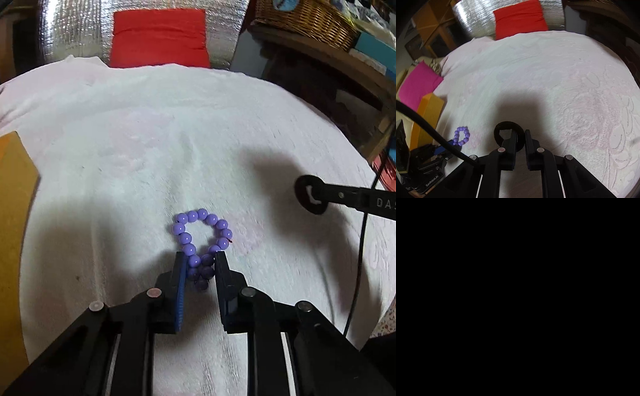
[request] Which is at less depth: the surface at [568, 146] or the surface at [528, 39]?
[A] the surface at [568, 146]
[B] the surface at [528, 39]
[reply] A
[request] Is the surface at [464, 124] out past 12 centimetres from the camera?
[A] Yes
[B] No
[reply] A
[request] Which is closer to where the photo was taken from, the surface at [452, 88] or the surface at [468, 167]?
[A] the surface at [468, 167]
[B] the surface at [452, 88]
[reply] A
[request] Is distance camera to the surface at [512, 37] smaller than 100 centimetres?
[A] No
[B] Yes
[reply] B
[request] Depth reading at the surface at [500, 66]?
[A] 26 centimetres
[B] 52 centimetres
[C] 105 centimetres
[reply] A
